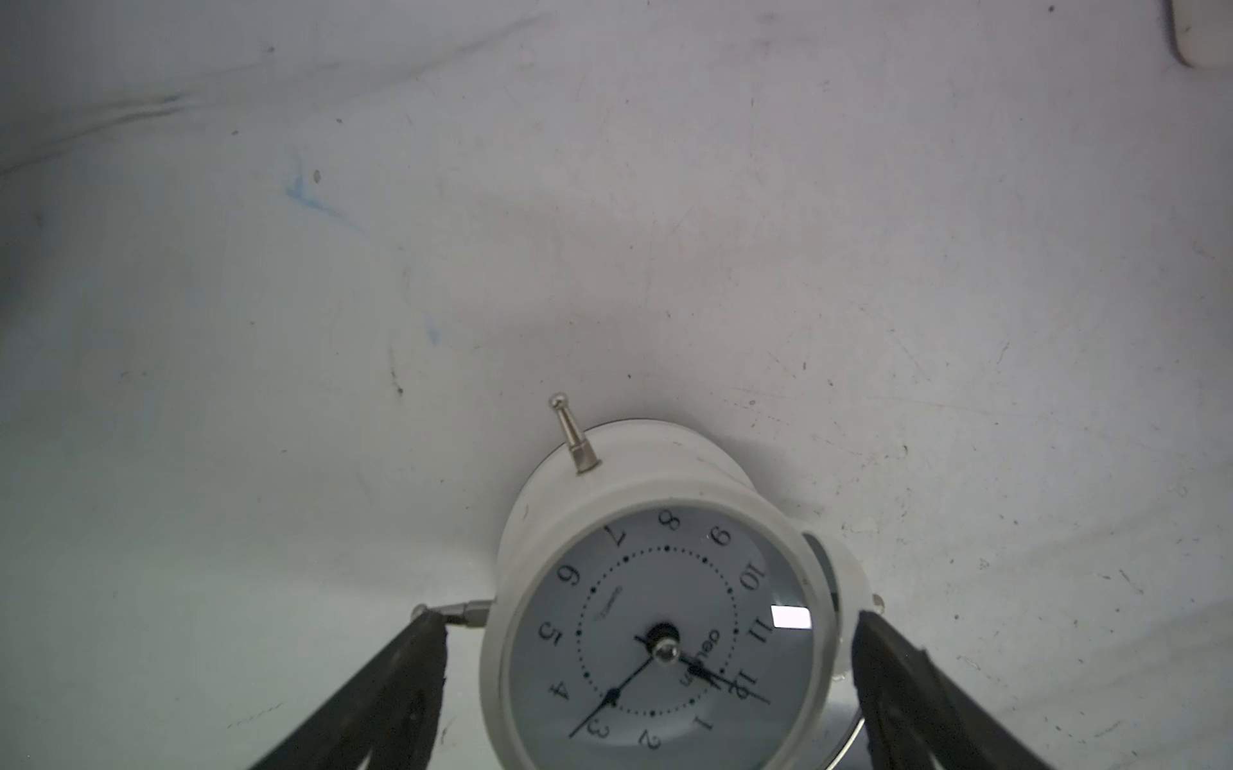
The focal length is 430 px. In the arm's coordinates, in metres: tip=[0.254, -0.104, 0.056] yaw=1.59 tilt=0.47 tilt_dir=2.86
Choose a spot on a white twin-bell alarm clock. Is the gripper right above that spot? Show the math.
White twin-bell alarm clock: pixel (657, 600)
Spot straight below the gripper: (638, 631)
Offset right in the picture: about 0.004 m
Offset up in the picture: about 0.007 m
Picture right, in the arm's axes = (cos(yaw), sin(yaw)) = (cos(1.59), sin(1.59)) = (-0.019, 1.000)
Picture up, in the arm's axes = (-sin(yaw), cos(yaw)) = (-1.000, -0.019)
Move = offset right * picture right + offset up * picture up = 0.004 * (-0.019, 1.000) + 0.007 * (-1.000, -0.019) = (-0.007, 0.004) m
Target = tip + move = (0.254, -0.104) + (-0.007, 0.004) = (0.247, -0.100) m
Distance to move = sqrt((-0.007)^2 + 0.004^2) = 0.008 m
Lined up (within 0.02 m)? 0.008 < 0.02, so yes
